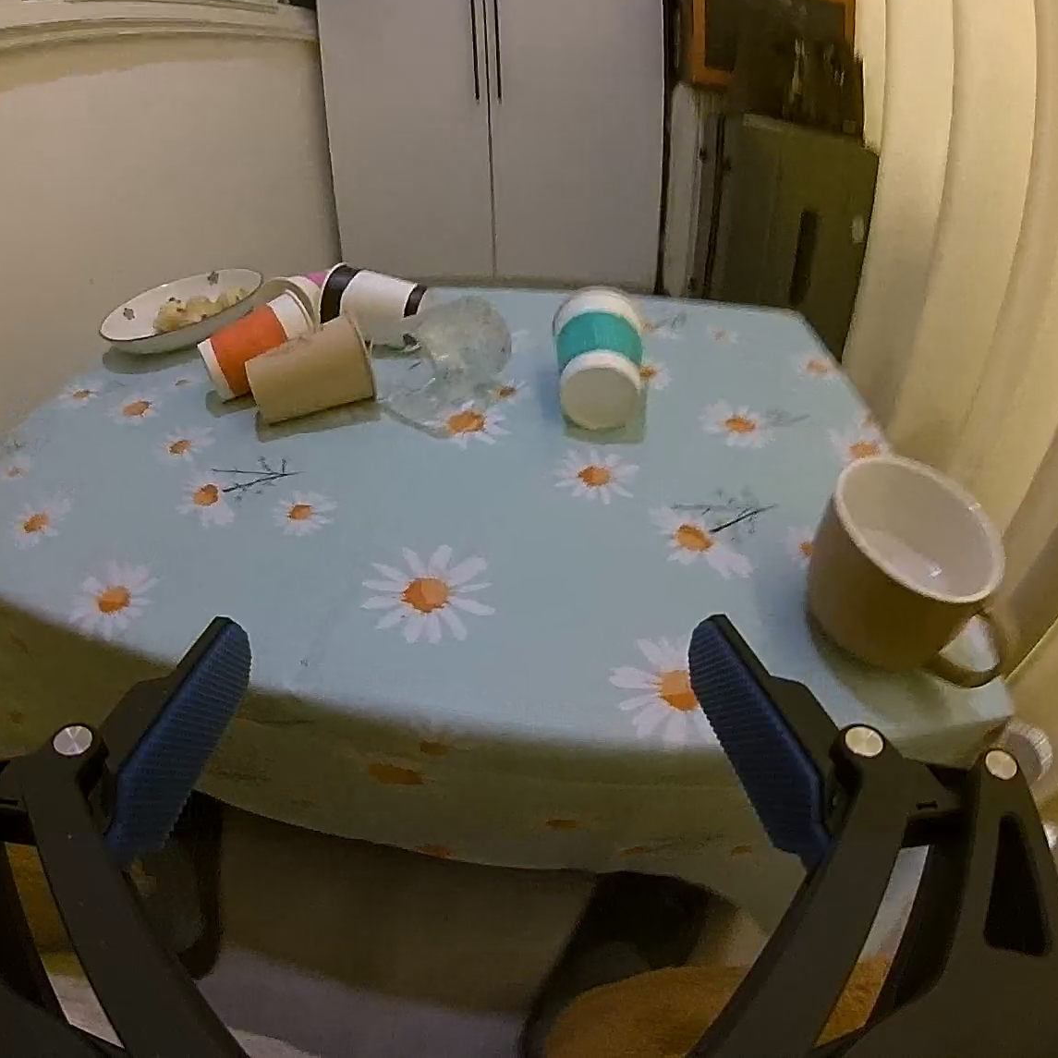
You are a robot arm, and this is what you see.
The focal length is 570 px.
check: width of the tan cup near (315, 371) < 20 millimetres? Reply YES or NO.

NO

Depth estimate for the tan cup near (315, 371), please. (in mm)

392

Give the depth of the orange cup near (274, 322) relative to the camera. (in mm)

432

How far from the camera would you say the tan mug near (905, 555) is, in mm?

244

